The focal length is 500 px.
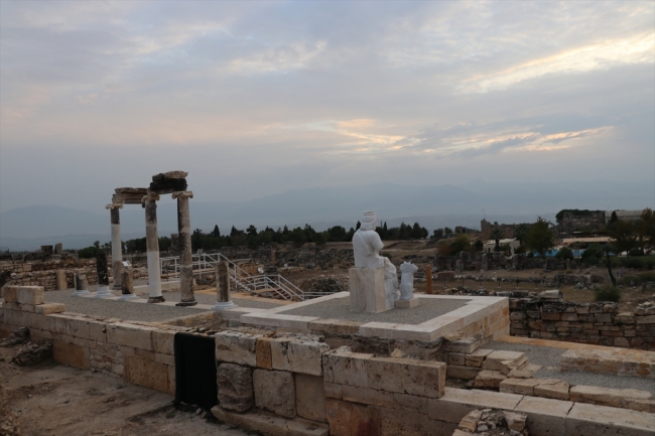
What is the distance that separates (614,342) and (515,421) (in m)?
10.4

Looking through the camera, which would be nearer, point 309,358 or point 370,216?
point 309,358

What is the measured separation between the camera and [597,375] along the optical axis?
8.18 m

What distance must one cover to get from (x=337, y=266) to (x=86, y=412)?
34.2 metres

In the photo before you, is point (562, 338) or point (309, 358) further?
point (562, 338)

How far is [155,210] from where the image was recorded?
16969 mm

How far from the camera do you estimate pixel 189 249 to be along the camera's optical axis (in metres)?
16.0

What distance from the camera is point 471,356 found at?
8945 mm

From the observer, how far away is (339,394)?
252 inches

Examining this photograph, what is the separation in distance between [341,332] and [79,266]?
20750 millimetres

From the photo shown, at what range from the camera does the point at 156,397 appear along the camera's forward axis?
8.51 metres

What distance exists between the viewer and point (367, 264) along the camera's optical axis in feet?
40.3

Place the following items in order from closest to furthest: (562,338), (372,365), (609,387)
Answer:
(372,365) → (609,387) → (562,338)

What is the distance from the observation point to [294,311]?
41.3 ft

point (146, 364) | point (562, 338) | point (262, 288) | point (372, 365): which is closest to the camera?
point (372, 365)

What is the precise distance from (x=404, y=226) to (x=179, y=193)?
212 feet

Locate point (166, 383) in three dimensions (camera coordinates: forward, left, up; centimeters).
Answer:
(870, 278, -286)

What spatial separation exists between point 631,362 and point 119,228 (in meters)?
17.5

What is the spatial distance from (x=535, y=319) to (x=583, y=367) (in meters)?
6.24

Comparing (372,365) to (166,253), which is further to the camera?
(166,253)

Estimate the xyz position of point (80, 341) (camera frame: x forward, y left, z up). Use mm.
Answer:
(10750, 5289, -2650)

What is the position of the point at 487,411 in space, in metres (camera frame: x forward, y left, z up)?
(5.28, -1.68, -2.03)

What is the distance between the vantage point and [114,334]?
9789 millimetres
